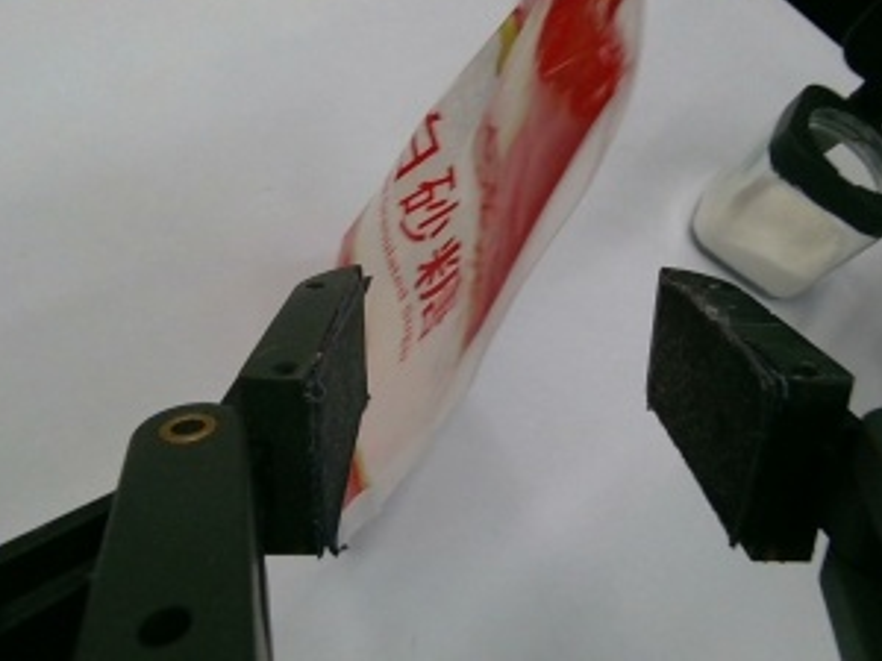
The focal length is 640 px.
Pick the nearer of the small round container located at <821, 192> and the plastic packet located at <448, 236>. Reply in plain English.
Of the plastic packet located at <448, 236> and the small round container located at <821, 192>, the one nearer the lens is the plastic packet.
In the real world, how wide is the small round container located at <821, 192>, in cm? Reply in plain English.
For the small round container located at <821, 192>, the width is 6.8 cm.
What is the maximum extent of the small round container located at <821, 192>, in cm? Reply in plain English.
The actual length of the small round container located at <821, 192> is close to 10.0 cm.
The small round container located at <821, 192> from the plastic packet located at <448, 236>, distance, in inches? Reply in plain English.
Between the small round container located at <821, 192> and the plastic packet located at <448, 236>, the distance is 8.8 in.
